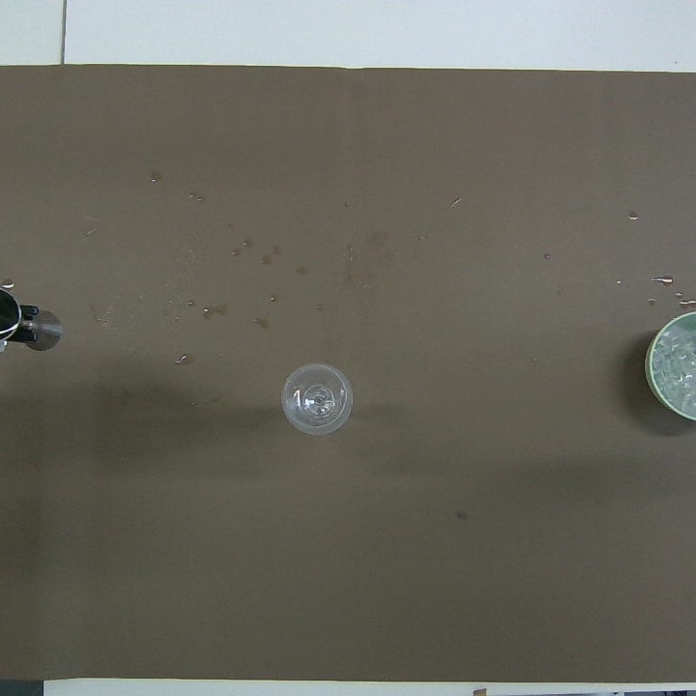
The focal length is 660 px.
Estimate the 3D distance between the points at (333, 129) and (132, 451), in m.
0.499
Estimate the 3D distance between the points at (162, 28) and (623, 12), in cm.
63.7
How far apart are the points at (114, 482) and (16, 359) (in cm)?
20.3
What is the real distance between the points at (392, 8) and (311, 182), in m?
0.274
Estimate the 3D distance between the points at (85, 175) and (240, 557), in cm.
53.9
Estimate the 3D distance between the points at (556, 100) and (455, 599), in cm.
66.6
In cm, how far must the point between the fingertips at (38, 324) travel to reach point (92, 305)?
24.4
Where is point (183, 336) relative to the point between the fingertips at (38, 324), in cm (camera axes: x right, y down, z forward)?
8.2, 0.8, 23.3
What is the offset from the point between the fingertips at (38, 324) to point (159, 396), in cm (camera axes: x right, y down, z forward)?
5.4, 8.5, 22.7
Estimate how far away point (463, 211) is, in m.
0.879
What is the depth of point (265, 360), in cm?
85.1
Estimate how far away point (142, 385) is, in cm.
85.2
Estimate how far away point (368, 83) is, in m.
0.894
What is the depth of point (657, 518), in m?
0.836
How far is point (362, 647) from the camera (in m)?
0.816
